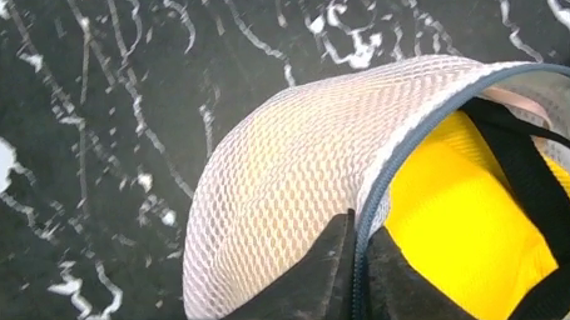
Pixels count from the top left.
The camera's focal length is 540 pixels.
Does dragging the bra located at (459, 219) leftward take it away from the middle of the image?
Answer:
No
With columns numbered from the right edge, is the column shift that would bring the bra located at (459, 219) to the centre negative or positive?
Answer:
Positive
